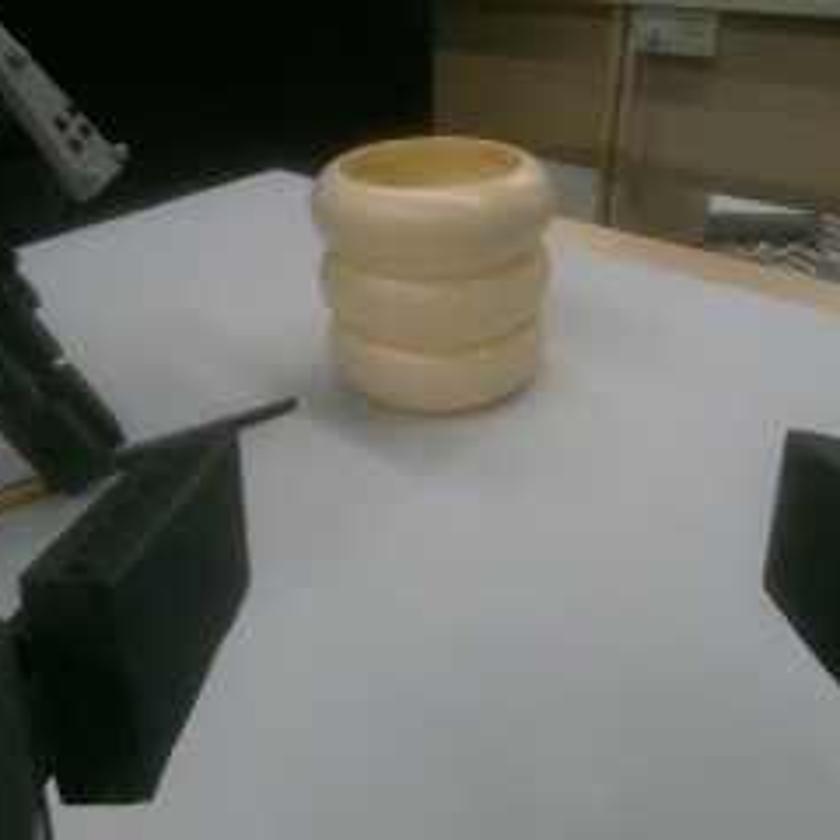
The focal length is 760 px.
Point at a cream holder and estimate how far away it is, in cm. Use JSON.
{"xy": [428, 201], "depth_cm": 28.6}
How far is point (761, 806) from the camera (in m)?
0.19
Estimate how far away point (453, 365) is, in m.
0.32
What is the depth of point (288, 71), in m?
1.03
